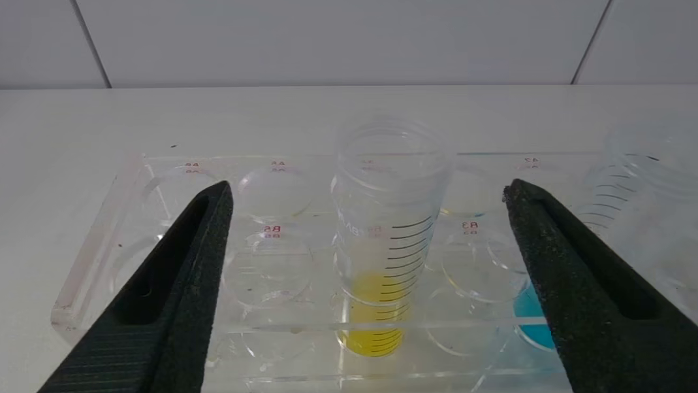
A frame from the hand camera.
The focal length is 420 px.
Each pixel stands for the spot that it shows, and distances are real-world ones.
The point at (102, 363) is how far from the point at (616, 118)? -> Approximately 0.391 meters.
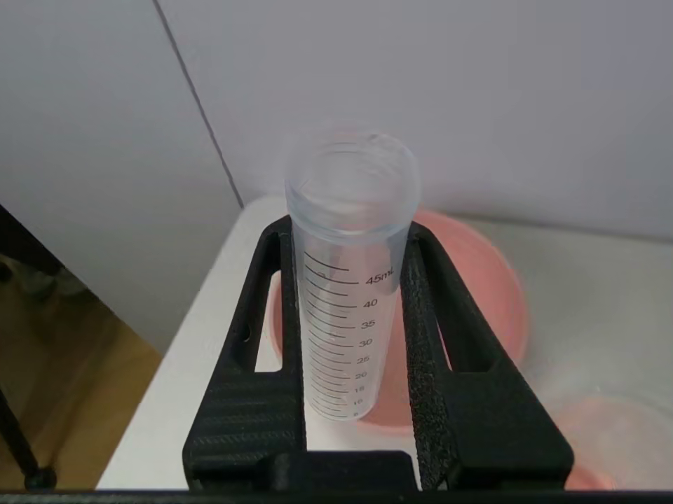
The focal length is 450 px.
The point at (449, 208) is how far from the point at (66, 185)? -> Approximately 0.451 meters.
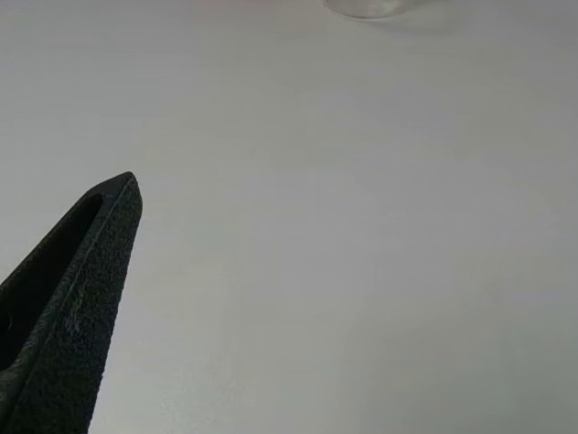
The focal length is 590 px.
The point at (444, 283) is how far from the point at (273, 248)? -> Approximately 0.082 meters.
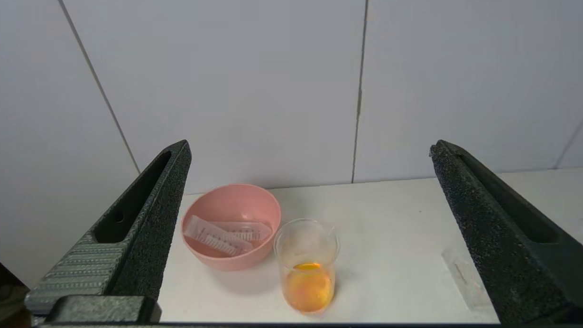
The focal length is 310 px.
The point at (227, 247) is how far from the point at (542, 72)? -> Approximately 0.569 meters.
